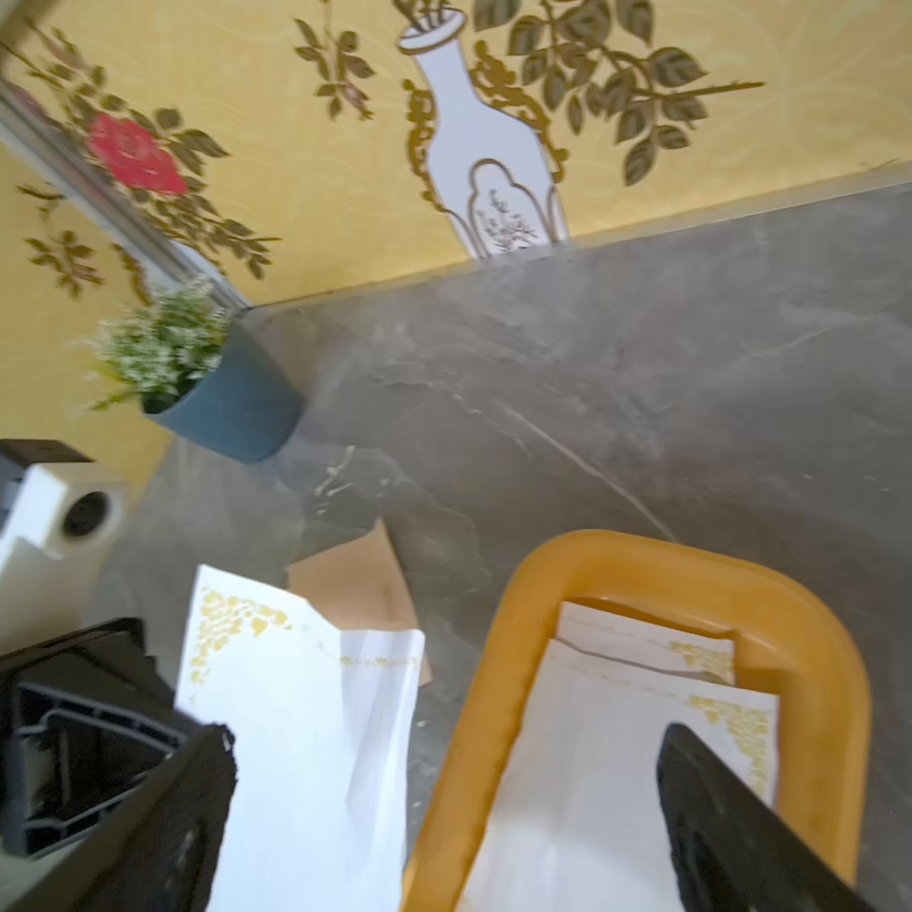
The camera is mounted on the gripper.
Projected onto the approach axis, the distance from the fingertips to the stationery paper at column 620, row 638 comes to 0.162 m.
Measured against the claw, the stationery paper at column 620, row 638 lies right.
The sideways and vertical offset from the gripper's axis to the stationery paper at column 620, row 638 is 0.108 m to the right and 0.132 m down.
